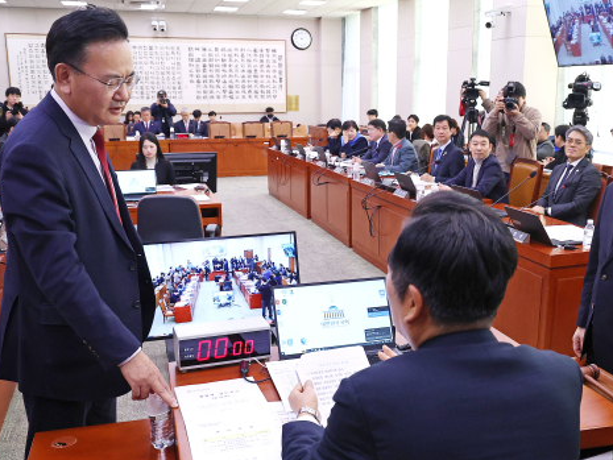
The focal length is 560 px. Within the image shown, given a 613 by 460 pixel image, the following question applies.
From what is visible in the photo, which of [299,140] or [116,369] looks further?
[299,140]

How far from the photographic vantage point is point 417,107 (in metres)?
10.5

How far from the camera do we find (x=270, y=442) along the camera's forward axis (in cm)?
129

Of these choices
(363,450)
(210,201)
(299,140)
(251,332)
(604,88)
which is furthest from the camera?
(299,140)

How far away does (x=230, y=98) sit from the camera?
13370mm

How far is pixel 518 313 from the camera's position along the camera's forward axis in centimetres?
312

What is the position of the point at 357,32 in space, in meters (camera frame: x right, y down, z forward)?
(1.20, -4.60, 12.98)

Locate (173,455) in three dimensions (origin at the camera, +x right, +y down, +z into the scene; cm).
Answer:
(-32, 55, 140)

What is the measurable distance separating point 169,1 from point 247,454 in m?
11.5

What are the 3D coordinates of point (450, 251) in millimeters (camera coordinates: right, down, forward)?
(215, 32, 828)

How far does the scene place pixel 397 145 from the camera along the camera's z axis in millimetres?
6220

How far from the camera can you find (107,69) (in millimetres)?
1286

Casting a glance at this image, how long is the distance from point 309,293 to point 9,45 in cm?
1299

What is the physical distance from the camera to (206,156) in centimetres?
554

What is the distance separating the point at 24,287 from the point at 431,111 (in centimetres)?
977

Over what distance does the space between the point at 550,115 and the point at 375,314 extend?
6.70m

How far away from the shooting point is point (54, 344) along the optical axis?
4.40ft

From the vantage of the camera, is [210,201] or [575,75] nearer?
[210,201]

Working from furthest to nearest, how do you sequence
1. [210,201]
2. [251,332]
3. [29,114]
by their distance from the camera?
[210,201] → [251,332] → [29,114]

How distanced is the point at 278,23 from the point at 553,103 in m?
7.88

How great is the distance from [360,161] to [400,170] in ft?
2.43

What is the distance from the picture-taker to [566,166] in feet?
12.8

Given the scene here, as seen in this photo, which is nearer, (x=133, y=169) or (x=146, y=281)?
(x=146, y=281)
